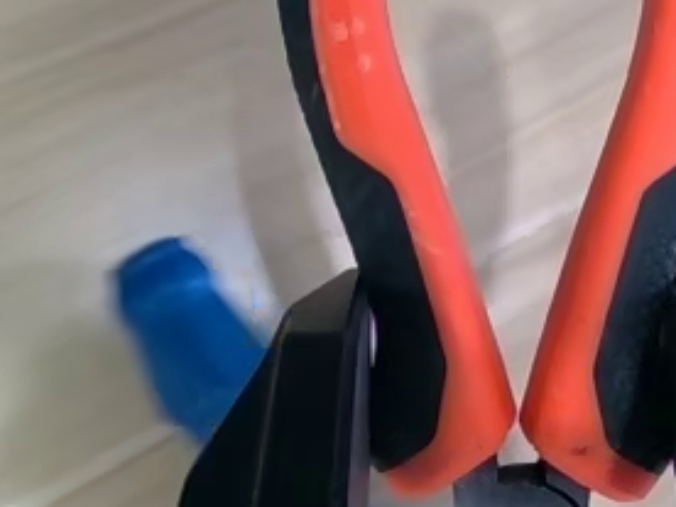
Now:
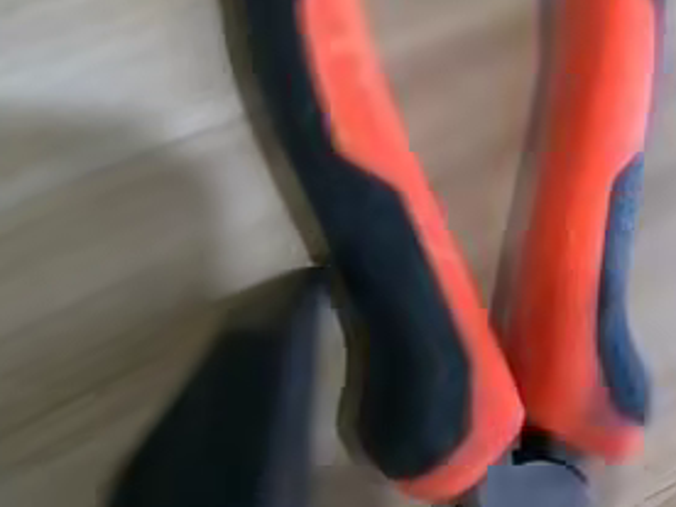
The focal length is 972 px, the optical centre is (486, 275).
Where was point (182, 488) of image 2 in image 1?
on the gripper
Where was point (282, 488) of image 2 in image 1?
on the gripper
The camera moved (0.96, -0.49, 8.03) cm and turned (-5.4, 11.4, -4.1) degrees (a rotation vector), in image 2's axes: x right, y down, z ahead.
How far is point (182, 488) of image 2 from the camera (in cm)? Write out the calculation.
In image 1: it moves with the camera, so can't triangulate
Depth by eye ≈ 8.6 cm
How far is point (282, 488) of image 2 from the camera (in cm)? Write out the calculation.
In image 1: it moves with the camera, so can't triangulate
Depth by eye ≈ 9.4 cm
